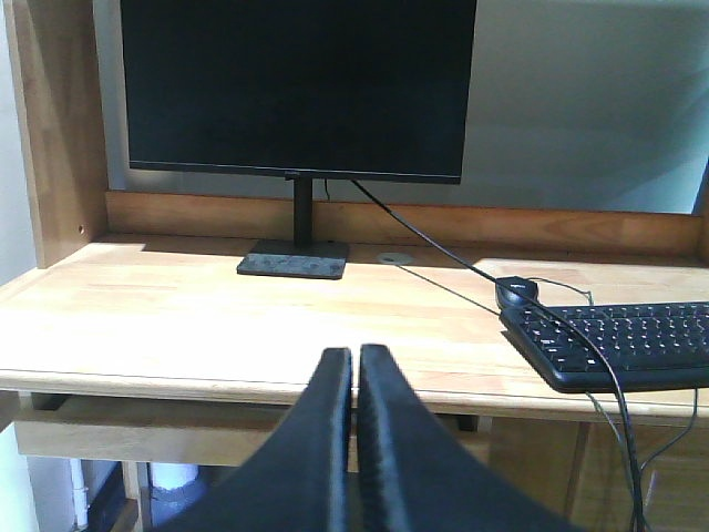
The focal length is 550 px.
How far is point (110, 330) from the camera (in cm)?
67.7
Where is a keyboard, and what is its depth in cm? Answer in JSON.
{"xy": [620, 339], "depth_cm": 66.6}
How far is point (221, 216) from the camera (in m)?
1.06
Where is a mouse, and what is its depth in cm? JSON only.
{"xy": [520, 287], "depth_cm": 81.8}
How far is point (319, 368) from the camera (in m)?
0.10
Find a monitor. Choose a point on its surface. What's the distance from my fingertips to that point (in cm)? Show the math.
Where the fingertips would meet: at (356, 385), depth ≈ 12.0 cm
Monitor: at (299, 83), depth ≈ 85.0 cm
Forward = object depth − fingertip depth = 85.0 − 12.0 = 73.0 cm
Right of the fingertips ≈ -8.8 cm
Down from the fingertips ≈ -28.7 cm
Straight-line distance = √(forward² + right² + down²) = √(73.0² + (-8.8)² + (-28.7)²) = 78.9 cm
